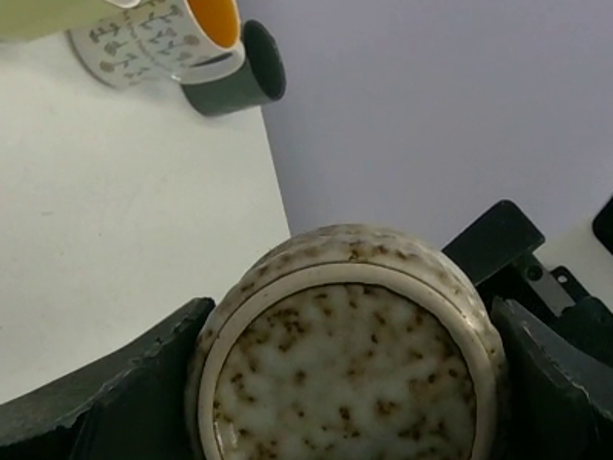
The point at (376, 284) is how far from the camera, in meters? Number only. 0.11
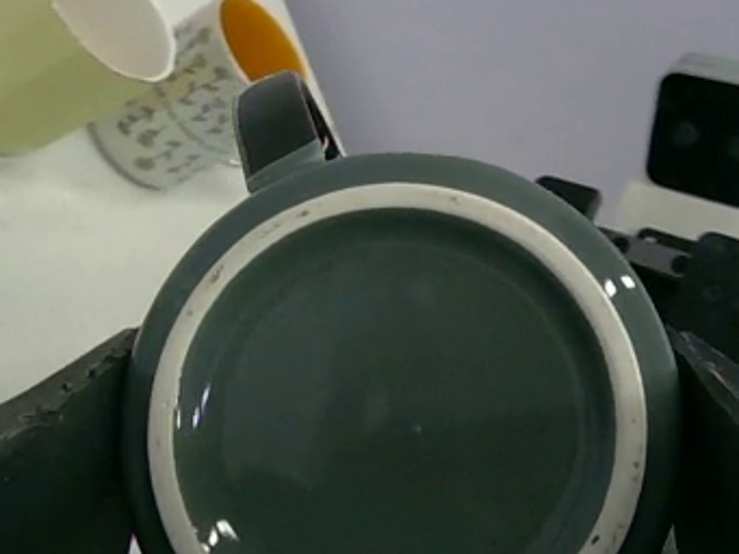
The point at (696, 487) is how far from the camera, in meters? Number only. 0.10
